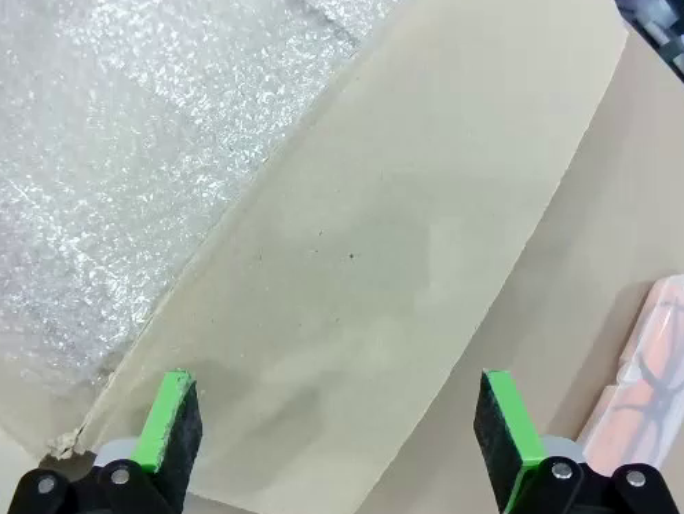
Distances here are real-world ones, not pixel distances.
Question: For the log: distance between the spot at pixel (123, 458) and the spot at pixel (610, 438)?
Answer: 28.3 cm

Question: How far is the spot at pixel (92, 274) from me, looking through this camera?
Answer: 21.1 cm

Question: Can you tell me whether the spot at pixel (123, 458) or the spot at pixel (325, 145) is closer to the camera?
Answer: The spot at pixel (123, 458)

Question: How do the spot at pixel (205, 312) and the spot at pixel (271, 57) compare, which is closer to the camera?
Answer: The spot at pixel (205, 312)

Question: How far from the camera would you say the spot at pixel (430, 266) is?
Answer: 19.6 cm

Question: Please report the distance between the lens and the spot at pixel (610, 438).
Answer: 26.7 cm

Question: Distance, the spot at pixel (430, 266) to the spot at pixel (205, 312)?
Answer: 9.2 cm

